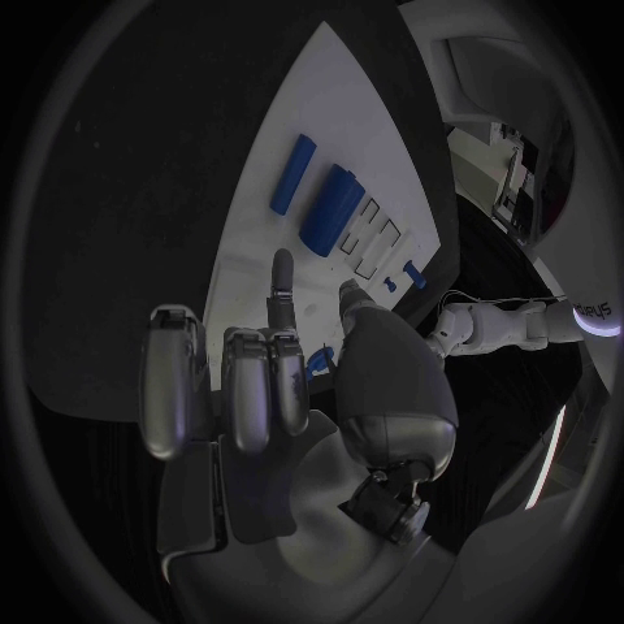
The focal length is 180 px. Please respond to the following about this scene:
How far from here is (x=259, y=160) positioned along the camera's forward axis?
4.23 inches

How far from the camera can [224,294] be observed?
0.154 meters

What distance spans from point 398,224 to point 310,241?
0.153m

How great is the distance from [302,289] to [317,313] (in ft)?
0.210

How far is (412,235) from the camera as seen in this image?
0.799ft

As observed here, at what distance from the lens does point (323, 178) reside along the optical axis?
0.138m

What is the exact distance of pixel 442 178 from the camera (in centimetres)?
19.7

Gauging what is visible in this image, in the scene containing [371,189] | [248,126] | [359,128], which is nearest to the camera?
[248,126]

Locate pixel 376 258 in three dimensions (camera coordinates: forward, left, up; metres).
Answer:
(0.213, -0.089, 0.055)

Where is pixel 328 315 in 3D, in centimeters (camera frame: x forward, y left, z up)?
(27.6, -3.3, -0.5)

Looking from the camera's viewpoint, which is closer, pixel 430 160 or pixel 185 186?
pixel 185 186

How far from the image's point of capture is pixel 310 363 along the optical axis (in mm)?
351

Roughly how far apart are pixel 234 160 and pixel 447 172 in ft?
1.006

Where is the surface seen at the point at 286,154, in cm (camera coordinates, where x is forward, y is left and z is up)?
(11.2, 1.6, 9.6)

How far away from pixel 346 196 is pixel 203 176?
0.357 feet

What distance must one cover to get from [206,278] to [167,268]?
0.125ft

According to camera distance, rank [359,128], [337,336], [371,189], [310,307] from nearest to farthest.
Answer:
[359,128], [371,189], [310,307], [337,336]

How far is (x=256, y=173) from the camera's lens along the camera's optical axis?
4.43 inches

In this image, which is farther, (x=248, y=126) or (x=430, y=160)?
(x=430, y=160)

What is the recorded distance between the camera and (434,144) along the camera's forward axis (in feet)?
0.505

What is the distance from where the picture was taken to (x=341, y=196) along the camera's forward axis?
0.411 ft

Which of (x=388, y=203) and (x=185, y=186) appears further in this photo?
(x=388, y=203)

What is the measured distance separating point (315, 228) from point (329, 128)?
0.228 ft
